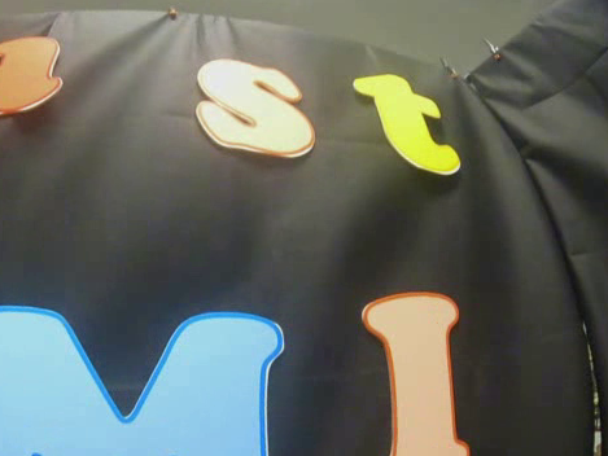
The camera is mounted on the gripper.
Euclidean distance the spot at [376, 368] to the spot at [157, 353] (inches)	9.6
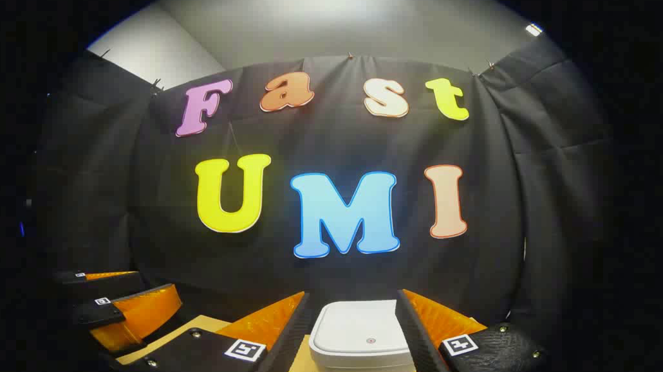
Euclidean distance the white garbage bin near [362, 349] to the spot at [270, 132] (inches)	27.8
